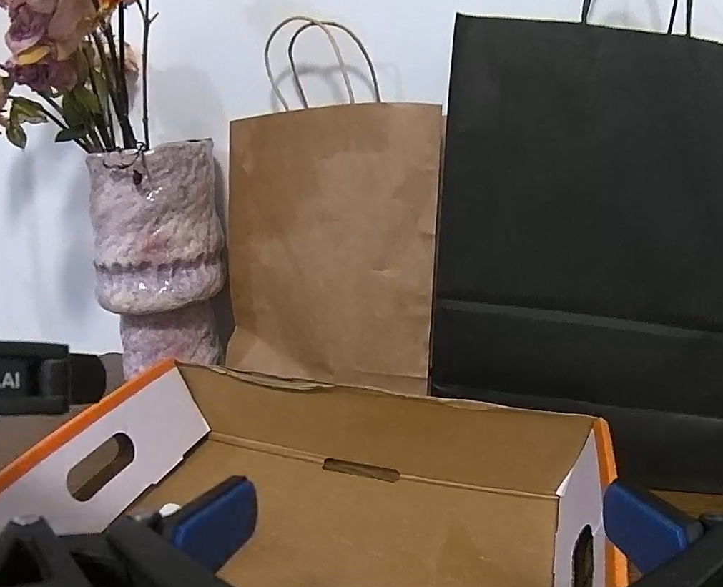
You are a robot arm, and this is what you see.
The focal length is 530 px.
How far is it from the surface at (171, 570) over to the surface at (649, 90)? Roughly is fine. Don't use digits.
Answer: Thirty-five centimetres.
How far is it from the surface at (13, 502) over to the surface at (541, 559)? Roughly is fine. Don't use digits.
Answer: Thirty-two centimetres.
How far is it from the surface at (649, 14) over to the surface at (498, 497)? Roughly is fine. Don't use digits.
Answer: Forty-one centimetres.
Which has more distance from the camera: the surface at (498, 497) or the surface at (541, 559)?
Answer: The surface at (498, 497).
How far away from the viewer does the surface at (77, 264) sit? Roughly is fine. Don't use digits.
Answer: Sixty-four centimetres.
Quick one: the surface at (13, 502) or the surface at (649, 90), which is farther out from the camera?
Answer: The surface at (649, 90).
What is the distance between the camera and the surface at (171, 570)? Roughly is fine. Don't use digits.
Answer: Seven centimetres.
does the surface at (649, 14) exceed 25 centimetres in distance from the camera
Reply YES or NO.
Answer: YES.
